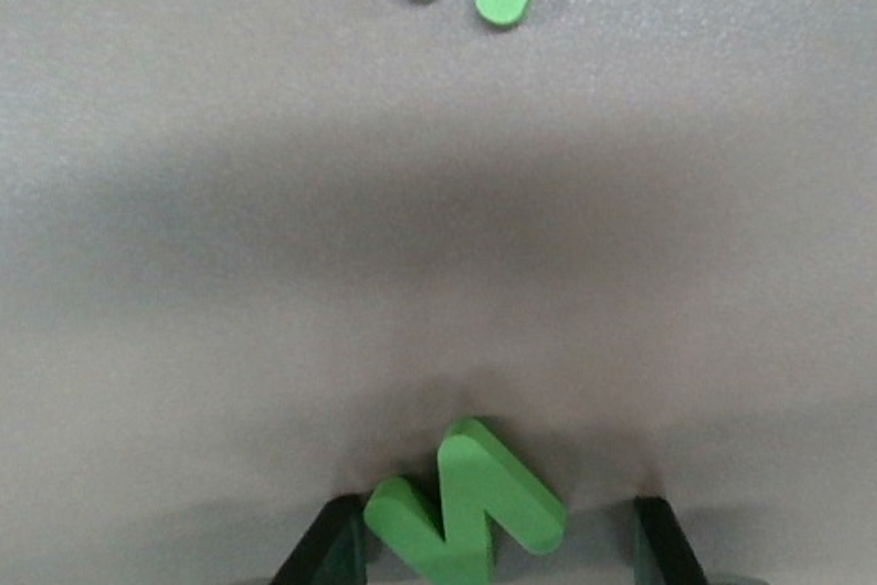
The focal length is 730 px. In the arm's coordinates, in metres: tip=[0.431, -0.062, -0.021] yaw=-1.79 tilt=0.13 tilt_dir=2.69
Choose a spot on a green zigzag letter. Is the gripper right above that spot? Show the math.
Green zigzag letter: at (487, 484)
Where the gripper would land: (499, 527)
Offset right in the picture ≈ -0.001 m
Offset up in the picture ≈ 0.021 m
Picture right, in the arm's axes = (cos(yaw), sin(yaw)) = (cos(-1.79), sin(-1.79)) = (-0.217, -0.976)
Picture up, in the arm's axes = (-sin(yaw), cos(yaw)) = (0.976, -0.217)
Move = offset right × picture right + offset up × picture up = -0.001 × (-0.217, -0.976) + 0.021 × (0.976, -0.217) = (0.021, -0.004) m
Goal = tip + move = (0.431, -0.062) + (0.021, -0.004) = (0.452, -0.066) m
Distance to move = √(0.021² + (-0.004)²) = 0.021 m
Lined up (within 0.02 m)? 0.021 ≥ 0.02, so no
